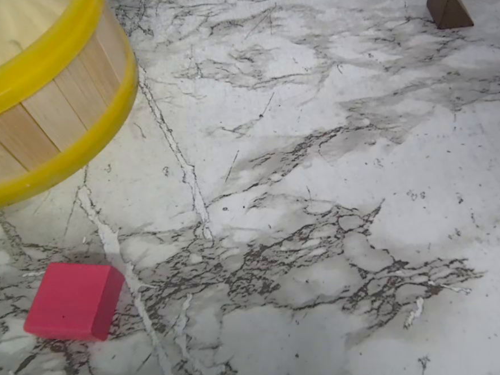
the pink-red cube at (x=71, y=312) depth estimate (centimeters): 16.5
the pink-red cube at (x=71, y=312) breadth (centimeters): 3.4
